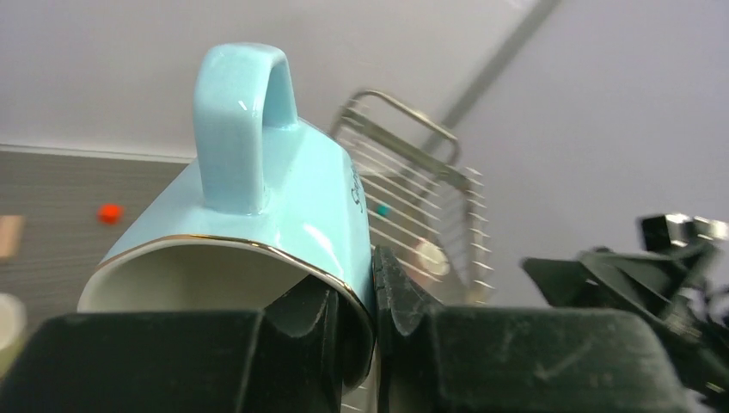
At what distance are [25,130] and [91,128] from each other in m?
0.096

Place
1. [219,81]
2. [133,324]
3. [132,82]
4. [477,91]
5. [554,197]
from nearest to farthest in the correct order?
1. [133,324]
2. [219,81]
3. [132,82]
4. [554,197]
5. [477,91]

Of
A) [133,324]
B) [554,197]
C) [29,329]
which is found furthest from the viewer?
[554,197]

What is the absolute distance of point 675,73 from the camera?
706 mm

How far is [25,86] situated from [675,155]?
115.5 cm

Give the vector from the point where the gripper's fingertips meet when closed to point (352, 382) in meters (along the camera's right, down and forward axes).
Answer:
(-0.001, 0.036, -0.035)

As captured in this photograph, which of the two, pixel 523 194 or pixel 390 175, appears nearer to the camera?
pixel 523 194

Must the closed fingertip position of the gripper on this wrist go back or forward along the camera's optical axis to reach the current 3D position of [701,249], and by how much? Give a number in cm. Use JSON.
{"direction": "forward", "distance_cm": 18.4}

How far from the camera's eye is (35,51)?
1.863ft

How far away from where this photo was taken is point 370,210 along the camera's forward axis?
1032 mm

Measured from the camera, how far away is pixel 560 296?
411 millimetres

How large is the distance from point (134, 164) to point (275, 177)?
0.788 metres

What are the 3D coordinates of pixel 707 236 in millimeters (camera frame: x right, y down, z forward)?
(358, 29, 384)

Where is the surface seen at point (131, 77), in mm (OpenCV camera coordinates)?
(-415, -234, 654)

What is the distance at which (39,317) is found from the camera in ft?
1.703

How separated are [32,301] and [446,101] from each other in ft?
3.245

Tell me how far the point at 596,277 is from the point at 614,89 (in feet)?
2.126

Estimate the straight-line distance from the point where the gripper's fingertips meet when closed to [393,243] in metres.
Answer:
0.857

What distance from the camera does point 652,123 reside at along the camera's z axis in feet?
2.400

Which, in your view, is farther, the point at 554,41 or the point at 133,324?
the point at 554,41

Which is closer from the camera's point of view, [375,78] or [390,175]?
[375,78]

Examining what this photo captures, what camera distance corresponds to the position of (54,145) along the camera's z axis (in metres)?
0.695

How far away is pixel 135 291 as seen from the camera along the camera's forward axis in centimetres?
11.2

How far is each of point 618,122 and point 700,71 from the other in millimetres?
147

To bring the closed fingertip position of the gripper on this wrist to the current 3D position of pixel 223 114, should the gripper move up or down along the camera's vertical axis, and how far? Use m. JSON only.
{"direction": "up", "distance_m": 0.038}

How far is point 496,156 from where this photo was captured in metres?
1.003

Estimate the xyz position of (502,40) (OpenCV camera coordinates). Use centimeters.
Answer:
(35.6, -43.5, 95.1)
